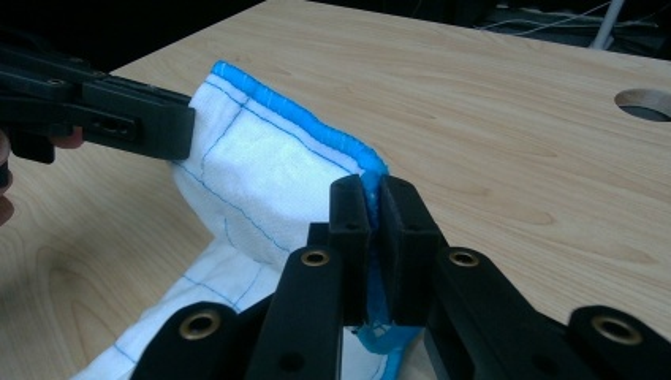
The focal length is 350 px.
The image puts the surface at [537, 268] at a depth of 19.4cm.
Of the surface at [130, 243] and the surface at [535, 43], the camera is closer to the surface at [130, 243].
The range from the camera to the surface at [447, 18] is 149.6cm.
